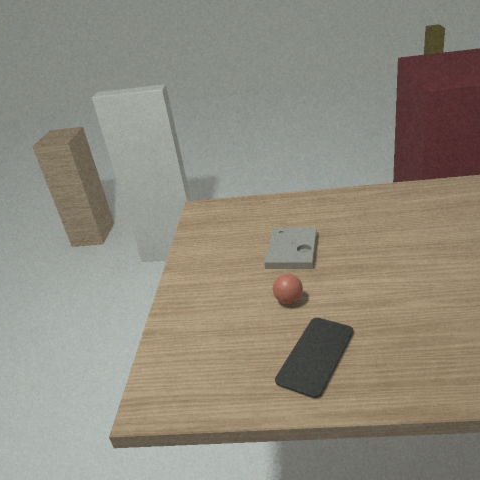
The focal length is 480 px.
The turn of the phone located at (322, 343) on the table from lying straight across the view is 59 deg.
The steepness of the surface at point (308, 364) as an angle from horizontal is 0 deg.
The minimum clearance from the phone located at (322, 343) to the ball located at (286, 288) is 4.8 centimeters.
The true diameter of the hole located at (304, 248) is 3.0 centimeters.
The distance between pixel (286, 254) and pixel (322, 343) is 25.2 centimeters.
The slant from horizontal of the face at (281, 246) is 0 deg.
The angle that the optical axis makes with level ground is 32 deg.
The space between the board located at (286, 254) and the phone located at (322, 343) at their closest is 14.8 centimeters.
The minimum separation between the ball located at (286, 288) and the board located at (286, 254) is 6.9 centimeters.
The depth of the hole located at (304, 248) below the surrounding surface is 1.0 centimeters.
